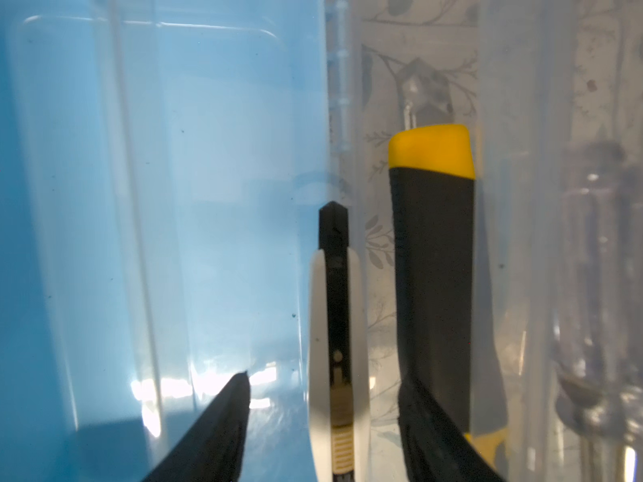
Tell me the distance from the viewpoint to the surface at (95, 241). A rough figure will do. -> 6 in
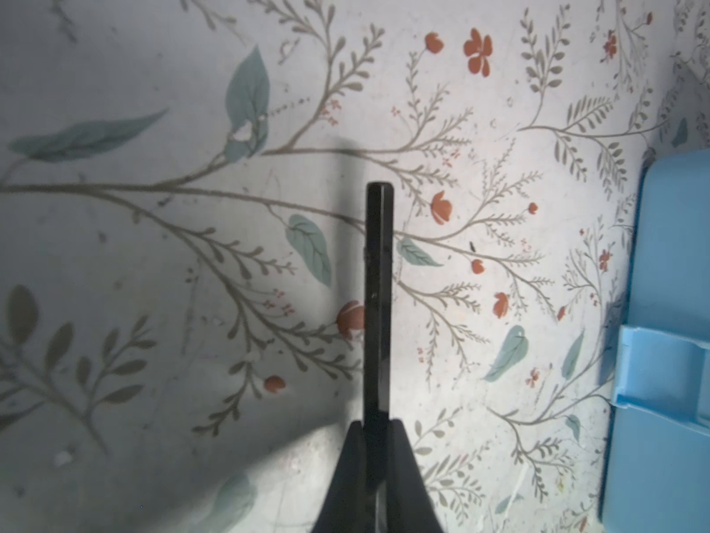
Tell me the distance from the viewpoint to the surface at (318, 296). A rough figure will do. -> 4 in
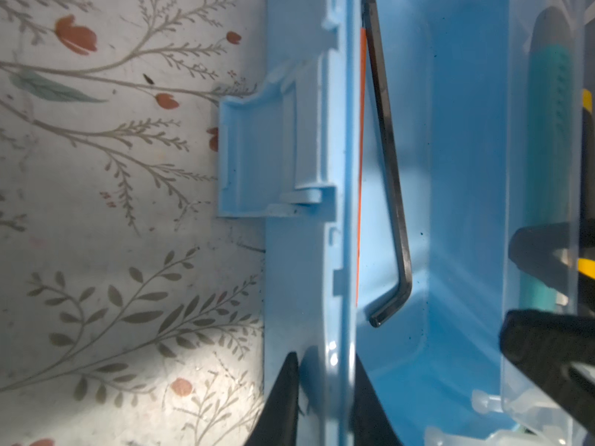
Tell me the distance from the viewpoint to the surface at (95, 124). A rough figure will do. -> 4 in
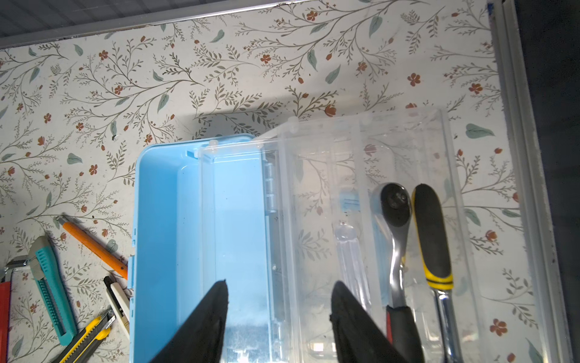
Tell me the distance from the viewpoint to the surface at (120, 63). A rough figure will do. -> 14 in
